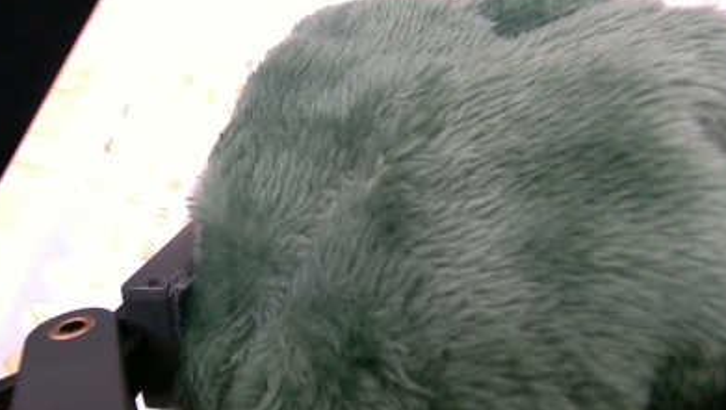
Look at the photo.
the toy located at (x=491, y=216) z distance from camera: 6.3 cm
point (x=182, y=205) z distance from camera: 21.8 cm
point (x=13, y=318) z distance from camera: 22.1 cm
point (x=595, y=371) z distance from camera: 5.4 cm
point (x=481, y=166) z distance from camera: 6.5 cm
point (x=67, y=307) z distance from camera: 21.4 cm
